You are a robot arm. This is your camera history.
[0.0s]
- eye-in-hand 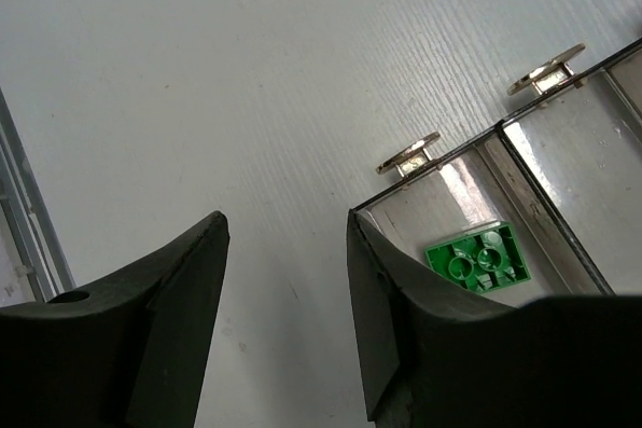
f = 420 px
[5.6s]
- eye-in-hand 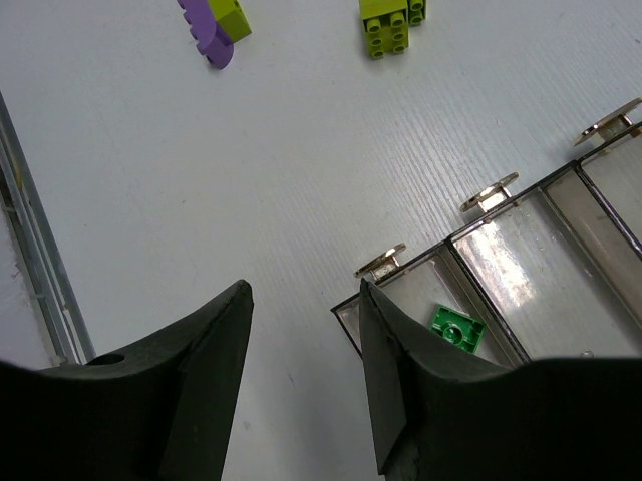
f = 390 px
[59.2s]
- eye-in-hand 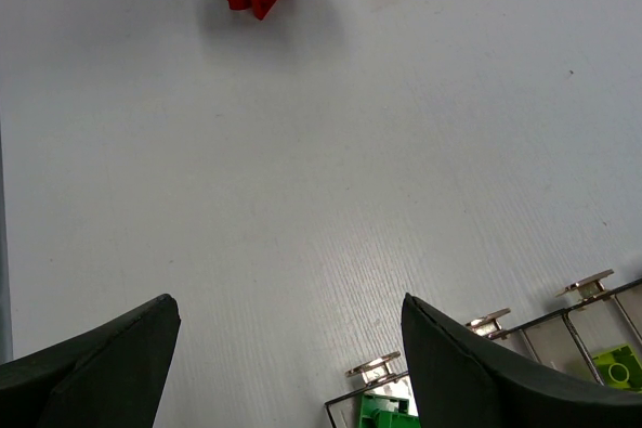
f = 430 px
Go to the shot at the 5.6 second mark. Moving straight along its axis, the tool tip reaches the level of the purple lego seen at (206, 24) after twenty-five centimetres.
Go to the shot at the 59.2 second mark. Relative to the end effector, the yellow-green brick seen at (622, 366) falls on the right.
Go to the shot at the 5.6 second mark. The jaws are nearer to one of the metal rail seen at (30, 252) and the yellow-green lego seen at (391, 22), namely the yellow-green lego.
